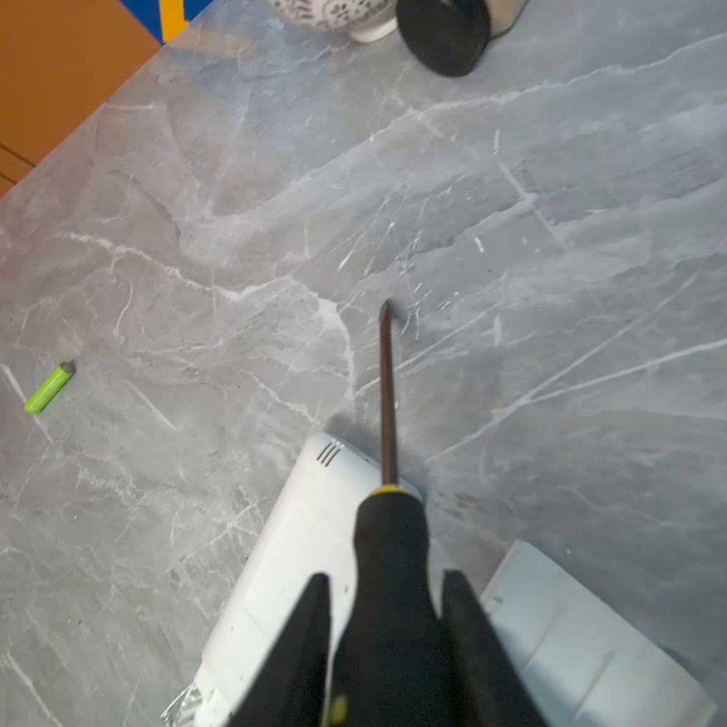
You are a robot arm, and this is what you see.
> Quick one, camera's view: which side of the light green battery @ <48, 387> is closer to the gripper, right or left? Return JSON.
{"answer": "right"}
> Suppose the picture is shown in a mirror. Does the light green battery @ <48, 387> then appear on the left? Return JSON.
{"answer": "no"}
